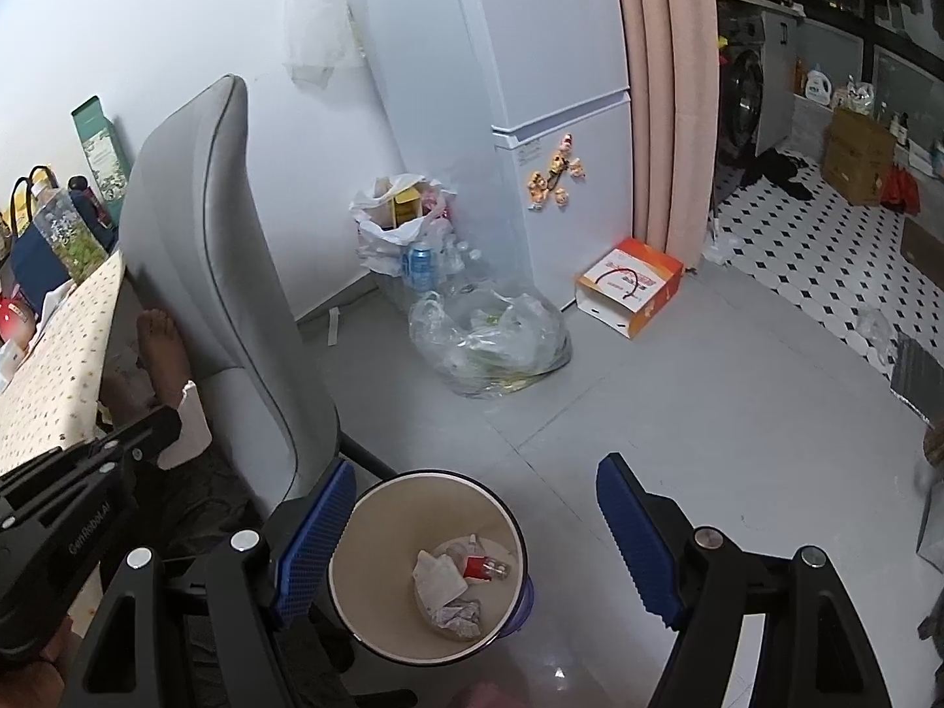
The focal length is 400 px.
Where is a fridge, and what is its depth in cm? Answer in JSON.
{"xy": [487, 12], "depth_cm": 50.8}
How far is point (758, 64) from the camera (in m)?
0.993
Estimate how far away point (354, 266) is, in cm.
129.9
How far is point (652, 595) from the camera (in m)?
0.071
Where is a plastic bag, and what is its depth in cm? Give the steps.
Position in the image: (490, 337)
Edge pixels: (421, 353), (564, 322)
Apparent size = sqrt((564 - 421)**2 + (353 - 322)**2) = 146 px
Physical size ~ 34.9 cm
Depth = focal length * physical size / apparent size = 400 * 34.9 / 146 = 95.6 cm
